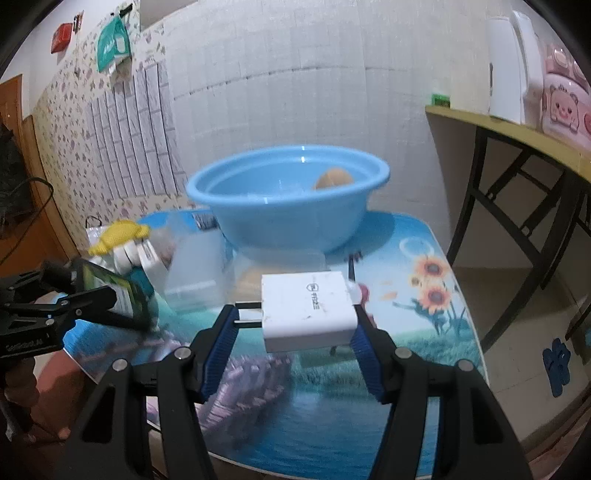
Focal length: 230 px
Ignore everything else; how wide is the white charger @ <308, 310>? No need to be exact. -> 4 centimeters.
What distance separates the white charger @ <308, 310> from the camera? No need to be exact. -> 10 centimeters.
